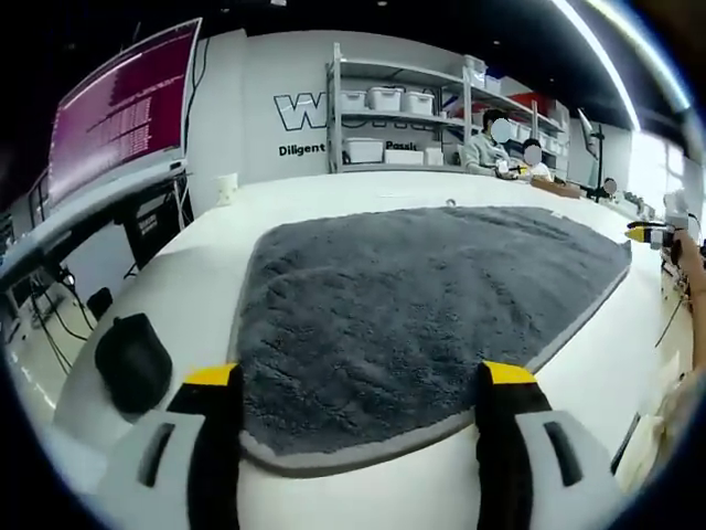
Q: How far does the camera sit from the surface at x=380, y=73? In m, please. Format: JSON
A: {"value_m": 1.939}
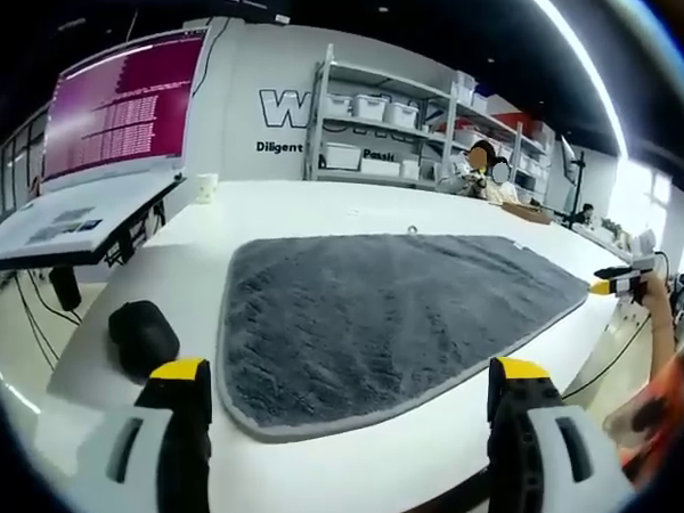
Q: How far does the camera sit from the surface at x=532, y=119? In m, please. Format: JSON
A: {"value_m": 3.362}
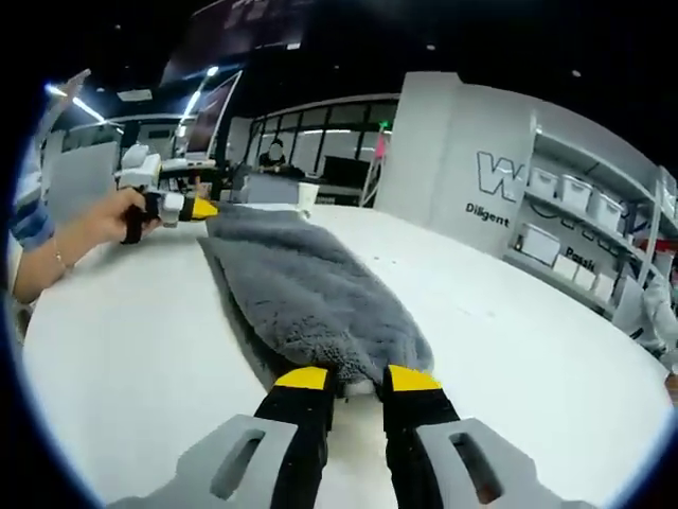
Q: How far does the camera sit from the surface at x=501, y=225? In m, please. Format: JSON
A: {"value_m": 2.032}
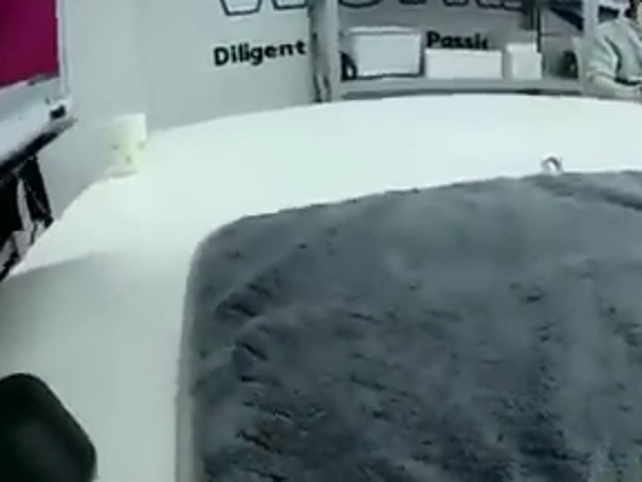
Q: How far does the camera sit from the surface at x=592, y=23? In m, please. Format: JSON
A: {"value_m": 2.173}
